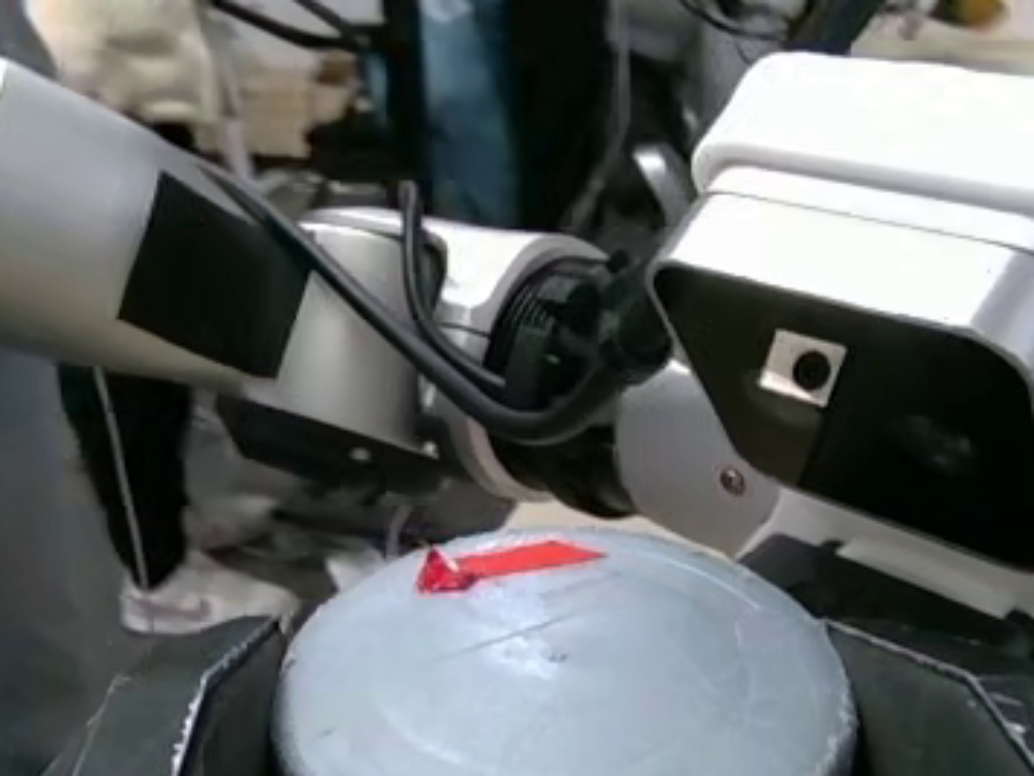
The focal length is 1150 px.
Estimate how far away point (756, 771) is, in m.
0.081
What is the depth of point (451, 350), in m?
0.279
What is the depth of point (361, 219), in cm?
30.3
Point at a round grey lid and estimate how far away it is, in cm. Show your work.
Pixel: (585, 757)
Edges: (277, 745), (852, 745)
Size in pixels = 852 - 277 = 575 px
Actual size ~ 4.2 cm
Distance = focal length * actual size / size in pixels = 1150 * 4.2 / 575 = 8.4 cm
